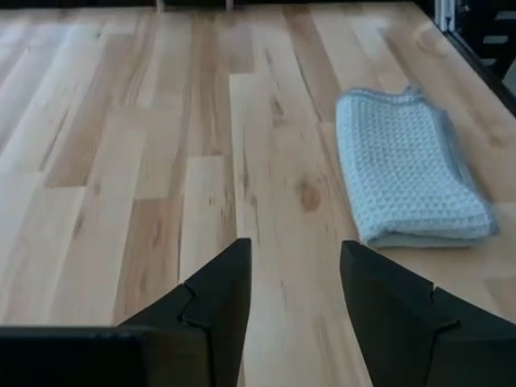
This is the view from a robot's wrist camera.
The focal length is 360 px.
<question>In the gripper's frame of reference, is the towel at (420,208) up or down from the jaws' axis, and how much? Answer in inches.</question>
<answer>It's 1.8 inches down in the gripper's frame.</answer>
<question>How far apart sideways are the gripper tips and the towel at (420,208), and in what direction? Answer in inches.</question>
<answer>It comes to 4.4 inches right.</answer>
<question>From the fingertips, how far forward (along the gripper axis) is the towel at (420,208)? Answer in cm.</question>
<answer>16.5 centimeters or so.</answer>
